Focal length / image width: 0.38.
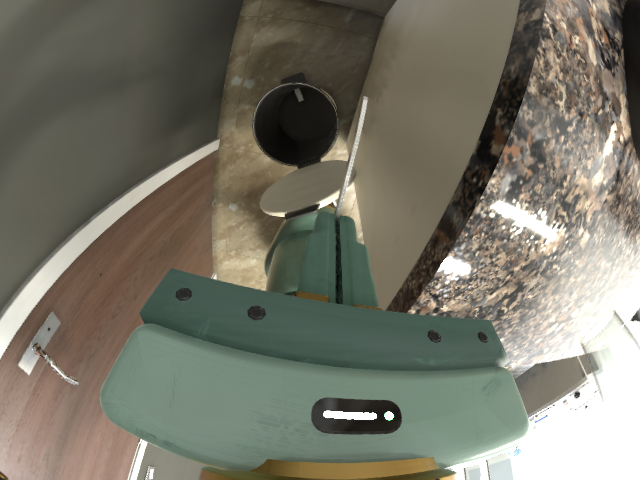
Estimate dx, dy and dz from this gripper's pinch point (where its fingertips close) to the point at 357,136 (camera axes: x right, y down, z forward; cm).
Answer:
(1.1, -4.6, -3.5)

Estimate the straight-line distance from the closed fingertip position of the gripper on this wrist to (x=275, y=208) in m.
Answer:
0.392

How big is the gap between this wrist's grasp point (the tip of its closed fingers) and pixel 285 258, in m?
0.680

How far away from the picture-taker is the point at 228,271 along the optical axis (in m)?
1.426

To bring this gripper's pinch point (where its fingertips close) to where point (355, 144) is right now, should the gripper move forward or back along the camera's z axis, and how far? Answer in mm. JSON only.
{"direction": "back", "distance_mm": 33}

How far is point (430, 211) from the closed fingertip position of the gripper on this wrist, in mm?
90

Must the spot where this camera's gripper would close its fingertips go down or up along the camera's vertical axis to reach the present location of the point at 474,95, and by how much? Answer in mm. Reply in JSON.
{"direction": "up", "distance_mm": 101}

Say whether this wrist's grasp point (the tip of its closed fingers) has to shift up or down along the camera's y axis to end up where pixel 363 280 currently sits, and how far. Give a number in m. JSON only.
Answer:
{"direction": "down", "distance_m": 0.024}

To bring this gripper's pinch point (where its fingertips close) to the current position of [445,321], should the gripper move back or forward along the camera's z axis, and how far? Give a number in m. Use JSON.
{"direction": "back", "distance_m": 0.085}

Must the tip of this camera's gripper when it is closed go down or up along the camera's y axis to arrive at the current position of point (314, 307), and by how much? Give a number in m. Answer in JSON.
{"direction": "down", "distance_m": 0.026}

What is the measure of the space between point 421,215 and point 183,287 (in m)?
0.193

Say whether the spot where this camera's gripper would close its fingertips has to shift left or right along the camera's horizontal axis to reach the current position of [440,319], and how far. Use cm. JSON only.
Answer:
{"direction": "right", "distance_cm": 3.0}

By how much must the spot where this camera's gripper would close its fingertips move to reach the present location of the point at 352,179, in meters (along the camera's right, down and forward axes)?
(0.063, -0.124, 0.365)

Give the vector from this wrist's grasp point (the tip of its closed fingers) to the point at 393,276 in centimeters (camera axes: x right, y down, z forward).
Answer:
(6.4, 4.4, 7.8)

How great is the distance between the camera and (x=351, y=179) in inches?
20.21

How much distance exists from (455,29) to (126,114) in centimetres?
64.0

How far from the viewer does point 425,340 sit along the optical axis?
0.060 metres

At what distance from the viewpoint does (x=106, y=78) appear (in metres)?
0.277

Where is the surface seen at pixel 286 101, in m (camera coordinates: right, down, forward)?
(-0.133, -0.550, 0.853)
